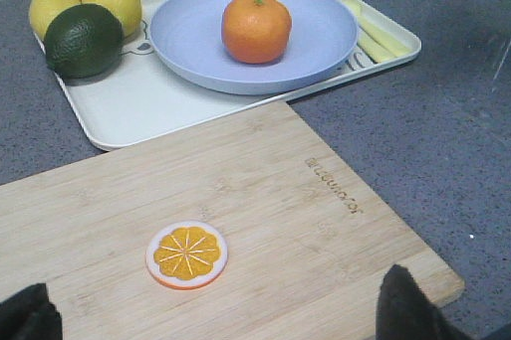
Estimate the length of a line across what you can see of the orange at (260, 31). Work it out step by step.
True size: about 6.8 cm
Opposite edges: (222, 31), (289, 31)
Apparent size = 289 - 222 = 67 px
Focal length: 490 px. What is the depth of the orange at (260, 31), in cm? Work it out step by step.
Distance from the camera = focal length * true size / apparent size = 490 * 6.8 / 67 = 49.7 cm
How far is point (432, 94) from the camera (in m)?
0.495
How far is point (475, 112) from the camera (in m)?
0.473
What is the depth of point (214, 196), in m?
0.386
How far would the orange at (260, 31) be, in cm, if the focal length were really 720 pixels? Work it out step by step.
Distance from the camera = focal length * true size / apparent size = 720 * 6.8 / 67 = 73.1 cm
